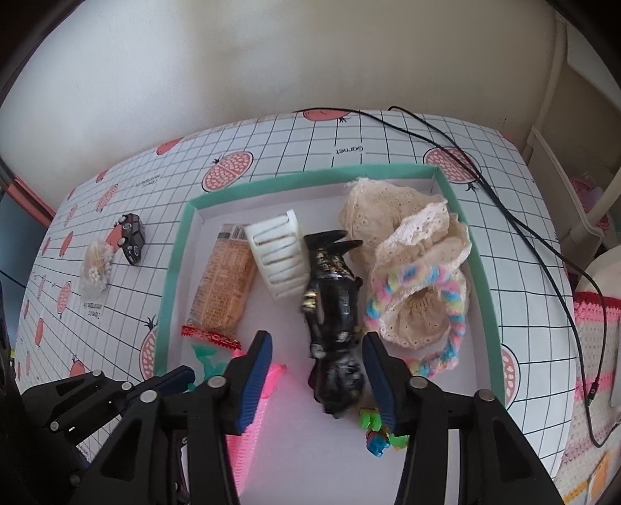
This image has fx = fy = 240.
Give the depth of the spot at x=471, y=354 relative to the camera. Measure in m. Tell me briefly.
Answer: The camera sees the spot at x=471, y=354 at a depth of 0.133 meters.
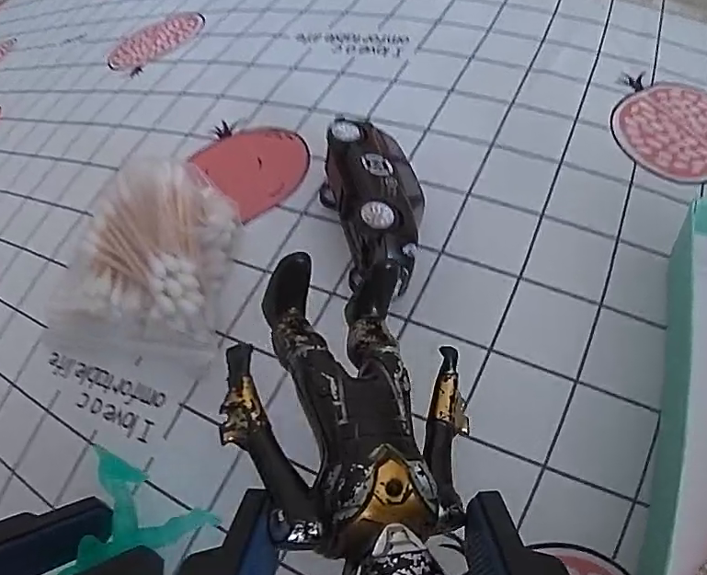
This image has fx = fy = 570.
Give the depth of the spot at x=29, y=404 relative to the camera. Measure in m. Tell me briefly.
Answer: The camera sees the spot at x=29, y=404 at a depth of 0.205 meters.
